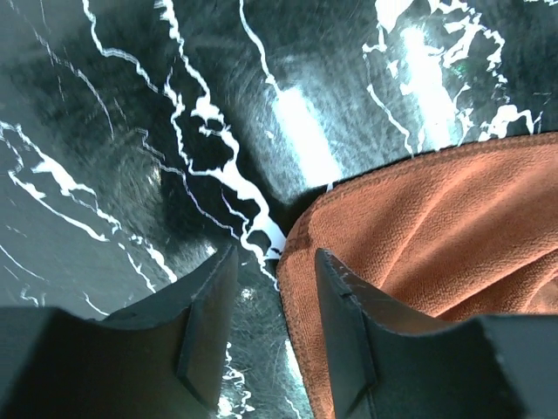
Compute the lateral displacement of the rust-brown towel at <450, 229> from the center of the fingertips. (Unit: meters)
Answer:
0.093m right
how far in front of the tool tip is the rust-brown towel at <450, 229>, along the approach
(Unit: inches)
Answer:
roughly 1.2in
